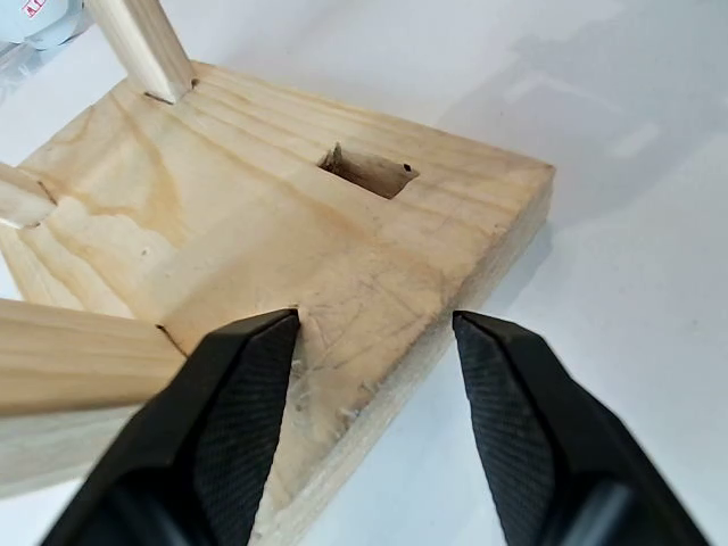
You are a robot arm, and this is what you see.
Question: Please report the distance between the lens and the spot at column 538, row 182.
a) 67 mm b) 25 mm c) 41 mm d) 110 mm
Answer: d

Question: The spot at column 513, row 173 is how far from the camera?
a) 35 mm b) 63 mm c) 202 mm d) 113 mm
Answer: d

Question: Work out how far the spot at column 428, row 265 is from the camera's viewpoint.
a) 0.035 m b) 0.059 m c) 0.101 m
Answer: c

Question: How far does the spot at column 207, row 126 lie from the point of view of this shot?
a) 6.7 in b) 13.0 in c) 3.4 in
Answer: a

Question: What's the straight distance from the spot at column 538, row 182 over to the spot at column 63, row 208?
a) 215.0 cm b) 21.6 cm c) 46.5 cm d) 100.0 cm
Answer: b

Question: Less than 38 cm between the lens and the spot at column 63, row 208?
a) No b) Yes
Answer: b

